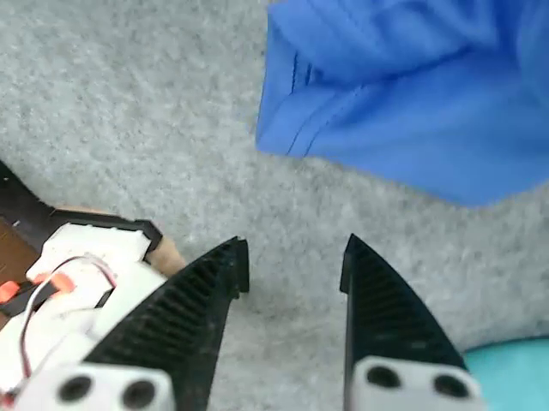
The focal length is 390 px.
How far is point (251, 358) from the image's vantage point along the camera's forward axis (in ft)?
0.928

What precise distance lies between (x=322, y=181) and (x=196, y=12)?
0.088 meters

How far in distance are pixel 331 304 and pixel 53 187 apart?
0.564 feet

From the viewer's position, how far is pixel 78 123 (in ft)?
0.621

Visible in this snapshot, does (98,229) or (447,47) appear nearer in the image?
(447,47)

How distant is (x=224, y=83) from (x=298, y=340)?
17.5 centimetres

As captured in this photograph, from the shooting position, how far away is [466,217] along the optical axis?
0.178m

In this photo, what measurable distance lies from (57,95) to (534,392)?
0.942 ft

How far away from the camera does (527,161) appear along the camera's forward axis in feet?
0.508

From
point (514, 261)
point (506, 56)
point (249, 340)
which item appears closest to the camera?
point (506, 56)

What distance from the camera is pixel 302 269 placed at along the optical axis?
218 mm

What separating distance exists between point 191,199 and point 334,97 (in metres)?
0.093

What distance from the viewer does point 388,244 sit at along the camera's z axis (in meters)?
0.197

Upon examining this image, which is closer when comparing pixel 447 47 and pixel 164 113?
pixel 447 47

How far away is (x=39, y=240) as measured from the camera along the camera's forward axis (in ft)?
0.757

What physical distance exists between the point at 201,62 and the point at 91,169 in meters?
0.089

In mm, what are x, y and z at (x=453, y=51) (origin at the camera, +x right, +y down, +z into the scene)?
(64, -52, 137)

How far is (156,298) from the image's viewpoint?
4.04 inches

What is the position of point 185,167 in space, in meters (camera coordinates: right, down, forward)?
(-0.042, -0.017, 0.193)

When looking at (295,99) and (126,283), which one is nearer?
(295,99)

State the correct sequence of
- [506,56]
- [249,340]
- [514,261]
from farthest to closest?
[249,340] > [514,261] > [506,56]

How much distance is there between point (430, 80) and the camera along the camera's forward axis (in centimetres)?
14.3

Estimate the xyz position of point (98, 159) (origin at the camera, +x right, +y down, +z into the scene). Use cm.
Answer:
(-8.8, -2.1, 20.0)
